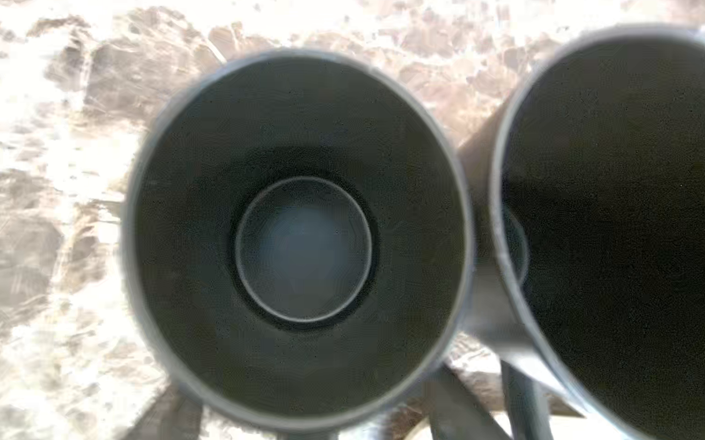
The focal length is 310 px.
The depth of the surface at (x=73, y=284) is 14 centimeters.
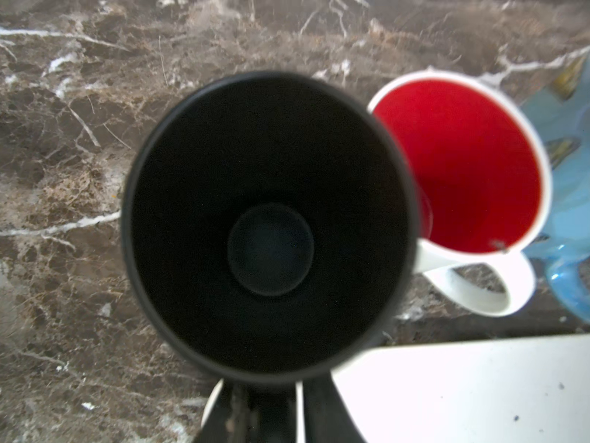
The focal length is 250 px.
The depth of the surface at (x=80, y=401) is 14 centimeters.
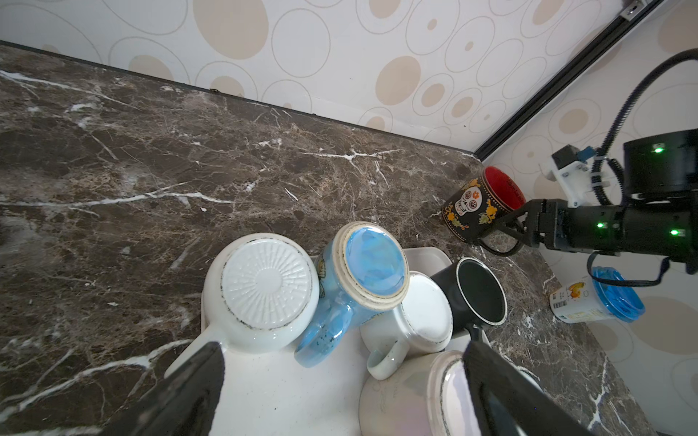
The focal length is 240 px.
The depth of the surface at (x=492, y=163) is 80 centimeters.
